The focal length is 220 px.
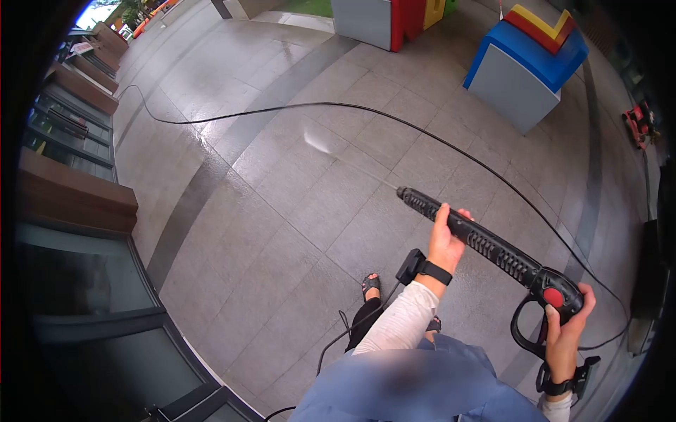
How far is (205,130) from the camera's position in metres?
1.52

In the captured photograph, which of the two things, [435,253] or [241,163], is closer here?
[435,253]

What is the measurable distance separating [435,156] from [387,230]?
54.8 cm

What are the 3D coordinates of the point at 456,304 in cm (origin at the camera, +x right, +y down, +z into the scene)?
(64.1, 51.5, 106.2)

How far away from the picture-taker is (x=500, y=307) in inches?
39.99

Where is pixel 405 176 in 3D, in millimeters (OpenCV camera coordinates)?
(344, -228, 1208)

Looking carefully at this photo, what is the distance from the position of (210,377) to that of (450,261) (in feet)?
6.47

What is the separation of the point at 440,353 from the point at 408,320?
0.16 meters

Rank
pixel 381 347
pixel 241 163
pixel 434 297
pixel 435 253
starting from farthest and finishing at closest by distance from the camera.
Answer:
pixel 241 163, pixel 435 253, pixel 434 297, pixel 381 347

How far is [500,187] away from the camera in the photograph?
1.15 metres

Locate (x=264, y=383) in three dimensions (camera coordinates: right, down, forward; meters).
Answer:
(-0.563, 1.159, 1.074)

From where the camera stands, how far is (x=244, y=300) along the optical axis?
3.989ft

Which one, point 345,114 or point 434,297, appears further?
point 345,114

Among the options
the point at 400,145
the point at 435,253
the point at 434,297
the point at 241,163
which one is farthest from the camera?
the point at 241,163

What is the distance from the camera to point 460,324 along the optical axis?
1042 millimetres

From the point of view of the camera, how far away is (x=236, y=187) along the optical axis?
1.33 meters

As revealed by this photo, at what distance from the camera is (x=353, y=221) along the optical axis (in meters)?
1.21

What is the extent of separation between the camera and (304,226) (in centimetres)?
123.0

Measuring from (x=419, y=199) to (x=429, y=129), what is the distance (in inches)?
39.63

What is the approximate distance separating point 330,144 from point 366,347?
1.21 metres

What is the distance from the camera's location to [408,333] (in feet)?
0.94

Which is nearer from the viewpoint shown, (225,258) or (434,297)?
(434,297)

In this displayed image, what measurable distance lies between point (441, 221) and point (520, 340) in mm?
306
